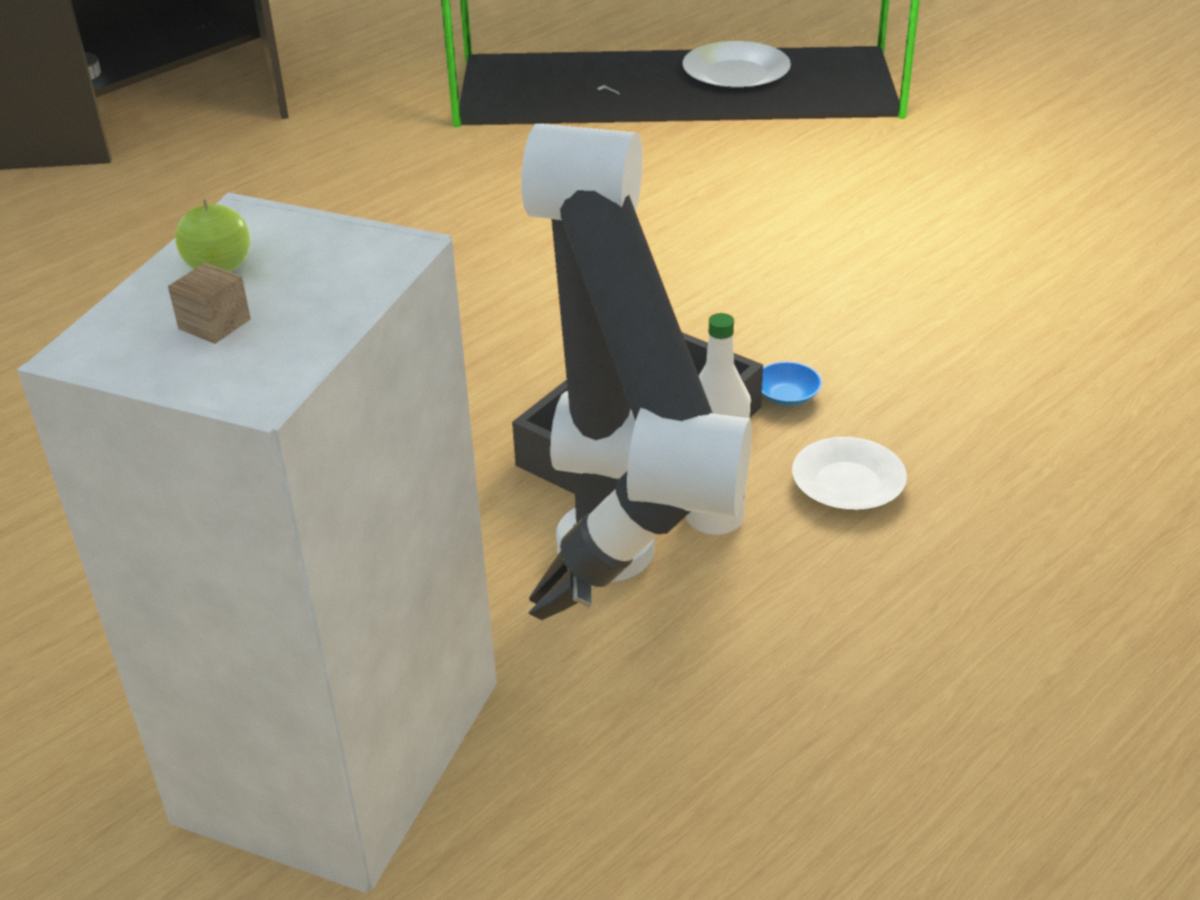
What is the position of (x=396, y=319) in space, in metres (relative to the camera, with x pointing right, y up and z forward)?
(-0.172, 0.110, 1.248)

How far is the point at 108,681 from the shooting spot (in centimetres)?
169.9

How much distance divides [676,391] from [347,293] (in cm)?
32.0

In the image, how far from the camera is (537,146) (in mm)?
1437

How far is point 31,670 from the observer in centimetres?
171.5

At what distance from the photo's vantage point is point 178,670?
135.2 centimetres

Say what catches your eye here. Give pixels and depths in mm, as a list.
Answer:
- cube [209, 302]: 1174 mm
- bowl [790, 383]: 2107 mm

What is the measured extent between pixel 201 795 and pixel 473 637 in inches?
12.53

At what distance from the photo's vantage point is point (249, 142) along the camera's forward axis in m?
2.740

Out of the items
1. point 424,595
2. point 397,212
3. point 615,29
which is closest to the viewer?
point 424,595

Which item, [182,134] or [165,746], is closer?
[165,746]

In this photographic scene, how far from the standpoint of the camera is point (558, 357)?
7.148ft

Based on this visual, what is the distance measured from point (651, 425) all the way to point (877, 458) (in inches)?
26.81

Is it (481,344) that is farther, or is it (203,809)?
(481,344)

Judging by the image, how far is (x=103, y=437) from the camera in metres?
1.184

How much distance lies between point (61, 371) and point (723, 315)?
2.609 ft

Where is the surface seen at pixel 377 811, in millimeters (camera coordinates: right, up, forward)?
(-217, -353, 1440)

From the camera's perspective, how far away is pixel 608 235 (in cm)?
141.5
